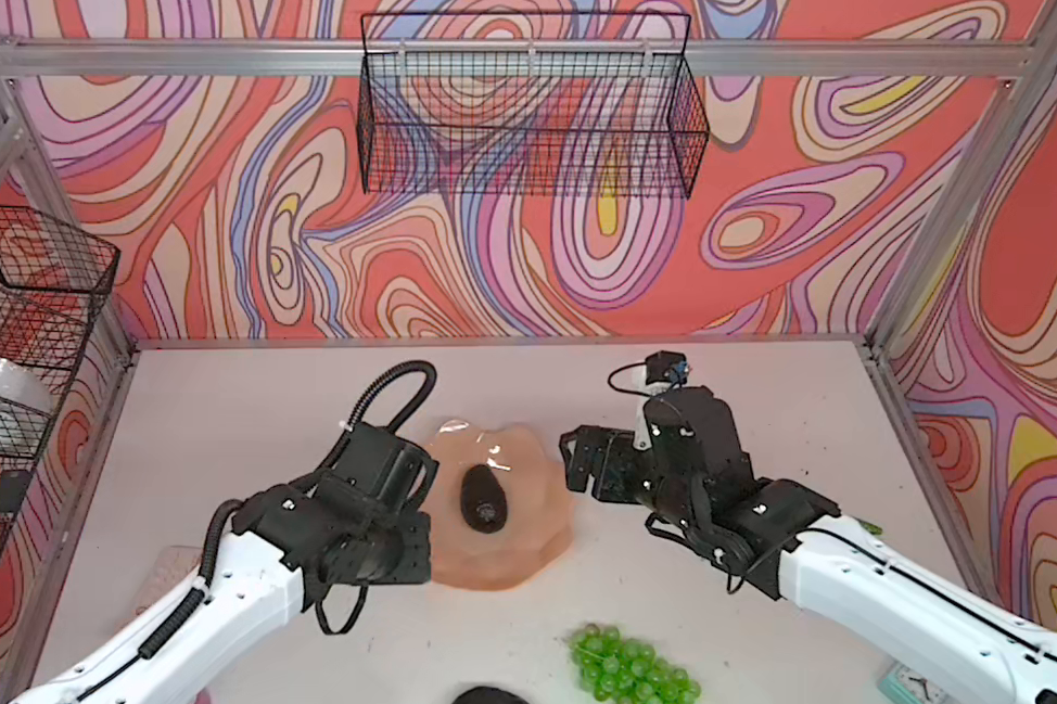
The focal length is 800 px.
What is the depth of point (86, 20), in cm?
90.2
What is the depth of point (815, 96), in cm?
99.3
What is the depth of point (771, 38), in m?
0.939
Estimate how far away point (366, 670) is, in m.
0.915
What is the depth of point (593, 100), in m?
0.998
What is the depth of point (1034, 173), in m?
0.969
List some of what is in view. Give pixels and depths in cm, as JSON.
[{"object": "green fake grape bunch", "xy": [628, 675], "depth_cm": 85.2}]
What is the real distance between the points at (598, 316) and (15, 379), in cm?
81.6
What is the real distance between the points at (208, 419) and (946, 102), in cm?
117.4
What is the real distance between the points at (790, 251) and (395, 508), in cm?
80.8
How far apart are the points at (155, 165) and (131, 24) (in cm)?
17.9
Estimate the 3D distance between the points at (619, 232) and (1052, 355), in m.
0.545
